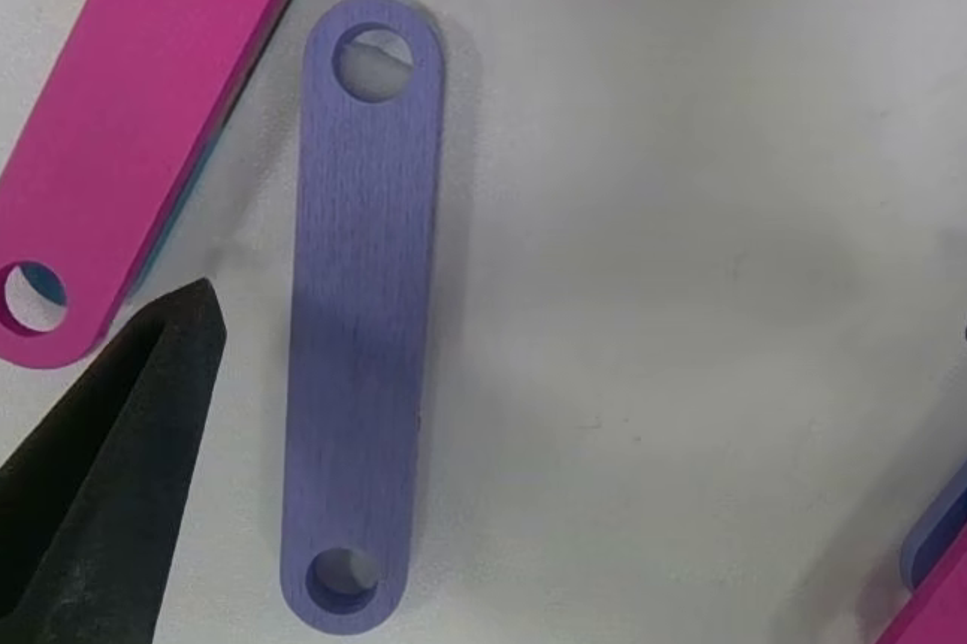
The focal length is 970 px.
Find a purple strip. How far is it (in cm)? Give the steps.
Pixel: (365, 313)
Endpoints: (290, 309), (429, 318)
Apparent size = √((429 − 290)² + (318 − 309)²) = 139 px
Real size ≈ 1.9 cm
Depth = focal length × real size / apparent size = 970 × 1.9 / 139 = 13.3 cm
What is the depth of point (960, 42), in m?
0.14
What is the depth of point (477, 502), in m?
0.14
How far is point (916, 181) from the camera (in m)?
0.14
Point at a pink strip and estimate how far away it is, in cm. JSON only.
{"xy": [166, 72], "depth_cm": 12.0}
